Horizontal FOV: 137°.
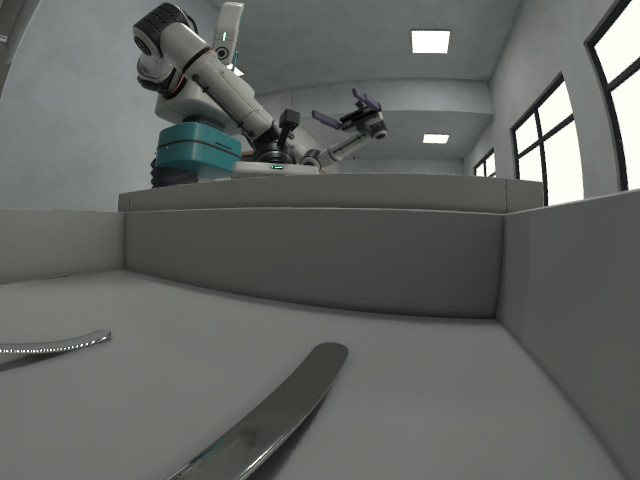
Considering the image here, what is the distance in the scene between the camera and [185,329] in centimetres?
14.0

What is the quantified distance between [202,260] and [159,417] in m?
0.20

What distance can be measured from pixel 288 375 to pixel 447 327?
0.11m

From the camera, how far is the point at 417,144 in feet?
19.90

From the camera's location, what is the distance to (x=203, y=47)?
0.31m

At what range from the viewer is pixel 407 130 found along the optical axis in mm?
5223

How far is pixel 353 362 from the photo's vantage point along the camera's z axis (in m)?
0.12

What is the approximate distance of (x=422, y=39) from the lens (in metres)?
2.98

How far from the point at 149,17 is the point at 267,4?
351.5cm

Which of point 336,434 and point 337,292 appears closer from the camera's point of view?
point 336,434

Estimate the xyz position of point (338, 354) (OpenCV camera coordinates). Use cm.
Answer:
(0.9, 5.5, 12.0)

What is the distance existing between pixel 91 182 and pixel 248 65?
3665 mm

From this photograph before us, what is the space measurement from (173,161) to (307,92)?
16.437 ft

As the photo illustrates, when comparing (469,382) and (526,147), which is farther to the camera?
(526,147)

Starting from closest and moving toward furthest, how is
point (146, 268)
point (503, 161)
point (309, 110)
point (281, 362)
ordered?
point (281, 362) → point (146, 268) → point (503, 161) → point (309, 110)

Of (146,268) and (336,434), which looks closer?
(336,434)

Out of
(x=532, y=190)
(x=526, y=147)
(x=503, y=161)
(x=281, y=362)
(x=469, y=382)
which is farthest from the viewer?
(x=503, y=161)

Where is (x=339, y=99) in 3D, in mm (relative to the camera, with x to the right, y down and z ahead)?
(372, -2680, 4623)

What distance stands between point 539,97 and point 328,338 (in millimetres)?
3644

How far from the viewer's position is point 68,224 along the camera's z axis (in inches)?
8.52

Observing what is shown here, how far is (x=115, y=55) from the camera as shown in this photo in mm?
1436

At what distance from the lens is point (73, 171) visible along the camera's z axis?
4.446ft

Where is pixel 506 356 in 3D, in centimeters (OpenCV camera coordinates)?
(9.7, 6.1, 10.7)
